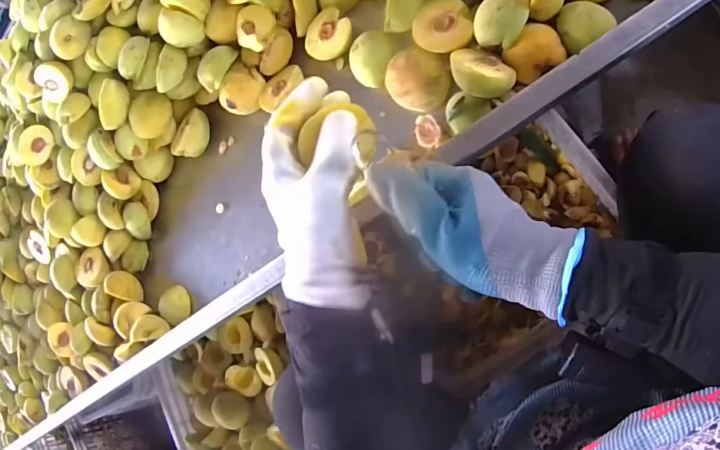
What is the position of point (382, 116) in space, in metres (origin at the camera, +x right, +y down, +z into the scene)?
(0.021, -0.106, 0.455)

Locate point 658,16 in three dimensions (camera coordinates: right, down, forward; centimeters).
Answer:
(23.0, -16.0, 28.6)

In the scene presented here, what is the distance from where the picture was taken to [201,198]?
1.898ft

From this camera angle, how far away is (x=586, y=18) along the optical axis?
12.93 inches

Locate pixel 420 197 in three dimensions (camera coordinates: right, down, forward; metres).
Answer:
(0.037, -0.017, 0.284)

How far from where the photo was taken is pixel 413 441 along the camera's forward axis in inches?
13.60

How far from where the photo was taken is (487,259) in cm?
27.4

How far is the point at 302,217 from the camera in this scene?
12.67 inches

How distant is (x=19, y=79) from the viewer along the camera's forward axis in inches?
20.80

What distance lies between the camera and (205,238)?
1.858ft

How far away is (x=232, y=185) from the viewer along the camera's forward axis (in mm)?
544

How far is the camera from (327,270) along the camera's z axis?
1.052ft
